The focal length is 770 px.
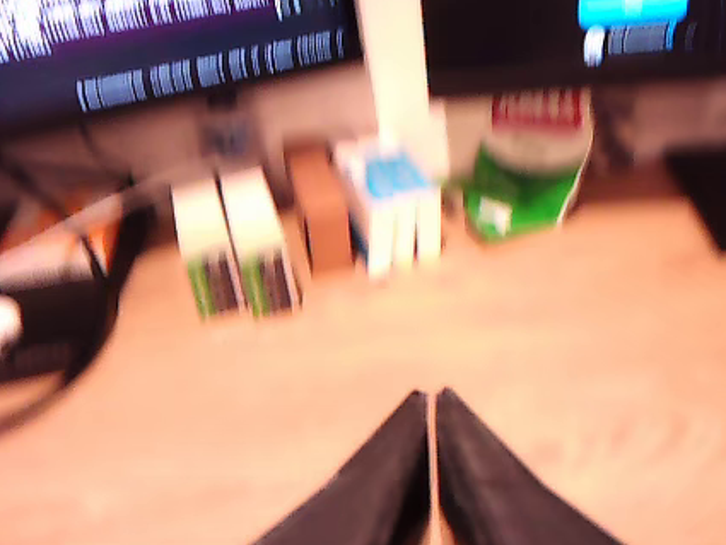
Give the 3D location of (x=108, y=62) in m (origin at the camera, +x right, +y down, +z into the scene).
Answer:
(-0.163, -0.136, 0.506)

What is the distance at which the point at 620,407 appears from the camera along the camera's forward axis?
0.393 m

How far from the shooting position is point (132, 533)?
1.226ft

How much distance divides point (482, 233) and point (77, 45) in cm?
29.9

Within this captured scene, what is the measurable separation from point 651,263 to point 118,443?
34.9 cm

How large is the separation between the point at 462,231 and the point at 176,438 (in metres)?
0.267

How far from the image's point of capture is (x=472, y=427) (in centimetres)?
11.4

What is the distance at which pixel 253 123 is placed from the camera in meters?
0.629

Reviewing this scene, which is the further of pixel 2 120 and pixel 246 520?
pixel 2 120

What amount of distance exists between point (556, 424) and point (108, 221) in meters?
0.390

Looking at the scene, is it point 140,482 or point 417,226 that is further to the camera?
point 417,226

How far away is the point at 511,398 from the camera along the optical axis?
1.351 ft

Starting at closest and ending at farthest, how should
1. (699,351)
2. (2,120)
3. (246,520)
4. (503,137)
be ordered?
(246,520) < (699,351) < (2,120) < (503,137)

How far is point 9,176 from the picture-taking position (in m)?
0.640

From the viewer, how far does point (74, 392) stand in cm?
47.9

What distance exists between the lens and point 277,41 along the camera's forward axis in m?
0.534

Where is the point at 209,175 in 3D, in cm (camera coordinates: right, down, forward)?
(-12.5, -8.0, 64.0)

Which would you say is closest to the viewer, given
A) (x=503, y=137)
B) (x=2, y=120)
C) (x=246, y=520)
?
(x=246, y=520)

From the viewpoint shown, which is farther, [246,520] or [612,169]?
[612,169]

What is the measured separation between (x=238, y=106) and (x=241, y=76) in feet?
0.279

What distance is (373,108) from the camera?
620mm

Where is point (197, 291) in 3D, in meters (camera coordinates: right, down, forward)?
(-0.108, 0.012, 0.513)

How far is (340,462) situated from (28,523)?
15.2cm
